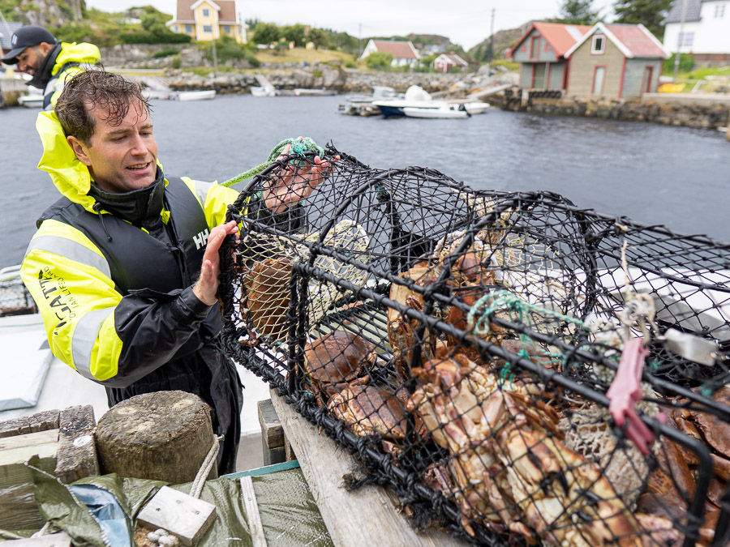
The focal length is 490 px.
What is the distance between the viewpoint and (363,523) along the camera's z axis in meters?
1.40

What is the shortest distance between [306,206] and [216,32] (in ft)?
269

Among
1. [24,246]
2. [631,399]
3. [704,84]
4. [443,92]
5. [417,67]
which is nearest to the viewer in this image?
[631,399]

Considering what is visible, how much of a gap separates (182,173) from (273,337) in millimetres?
17393

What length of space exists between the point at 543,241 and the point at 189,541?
160 cm

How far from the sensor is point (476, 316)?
123 cm

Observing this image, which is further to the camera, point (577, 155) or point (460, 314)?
point (577, 155)

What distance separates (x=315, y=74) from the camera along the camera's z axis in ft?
190

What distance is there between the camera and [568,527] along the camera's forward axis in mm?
1021

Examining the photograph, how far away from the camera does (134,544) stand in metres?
1.54

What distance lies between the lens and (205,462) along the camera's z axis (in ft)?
6.19

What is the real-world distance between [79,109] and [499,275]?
191 cm

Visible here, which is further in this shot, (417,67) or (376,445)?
(417,67)

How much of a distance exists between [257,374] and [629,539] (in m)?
1.43

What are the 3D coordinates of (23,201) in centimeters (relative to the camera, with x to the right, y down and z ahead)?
(-1130, -239, 1627)

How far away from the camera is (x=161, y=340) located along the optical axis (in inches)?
74.7

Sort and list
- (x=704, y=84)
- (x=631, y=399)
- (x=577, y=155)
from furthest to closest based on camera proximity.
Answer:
(x=704, y=84) → (x=577, y=155) → (x=631, y=399)

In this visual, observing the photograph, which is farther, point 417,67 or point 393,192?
point 417,67

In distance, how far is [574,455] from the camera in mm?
1075

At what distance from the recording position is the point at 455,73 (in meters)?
72.1

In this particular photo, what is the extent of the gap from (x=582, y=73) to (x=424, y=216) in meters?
38.4

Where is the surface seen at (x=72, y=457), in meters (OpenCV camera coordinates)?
(-1.01, 0.63, 1.69)

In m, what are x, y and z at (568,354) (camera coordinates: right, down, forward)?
(0.43, 0.17, 1.03)
